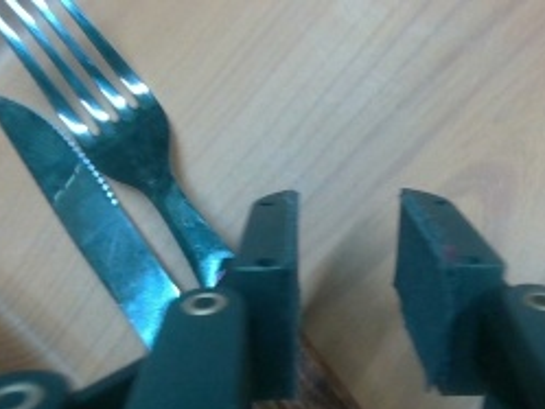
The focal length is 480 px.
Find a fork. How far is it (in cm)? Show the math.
Position in the image: (125, 136)
Edges: (86, 150), (154, 99)
Span in pixels = √((154 - 86)² + (150 - 99)²) = 85 px
Physical span ≈ 2.4 cm
Distance from the camera = focal length × physical span / span in pixels = 480 × 2.4 / 85 = 13.6 cm
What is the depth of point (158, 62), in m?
0.140
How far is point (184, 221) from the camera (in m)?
0.130
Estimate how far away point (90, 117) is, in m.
0.134
